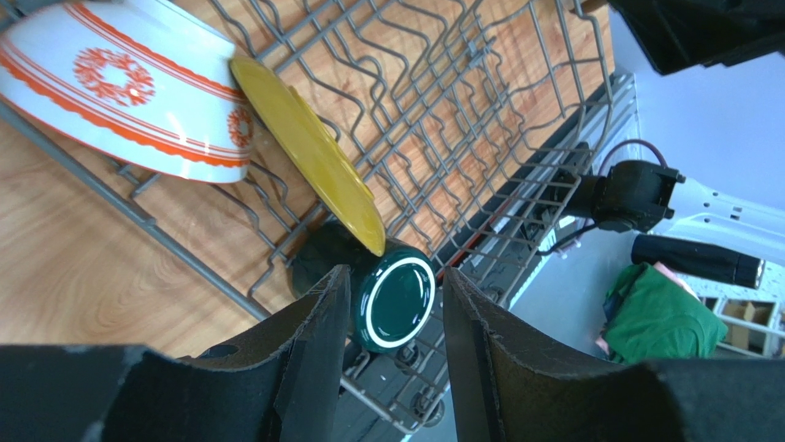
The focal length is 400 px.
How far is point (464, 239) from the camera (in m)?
0.481
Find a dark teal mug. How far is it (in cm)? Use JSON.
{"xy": [394, 280], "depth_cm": 28.8}
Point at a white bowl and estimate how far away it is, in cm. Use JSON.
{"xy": [115, 72], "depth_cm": 15.3}
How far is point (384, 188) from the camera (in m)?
0.387
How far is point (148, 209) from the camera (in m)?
0.261
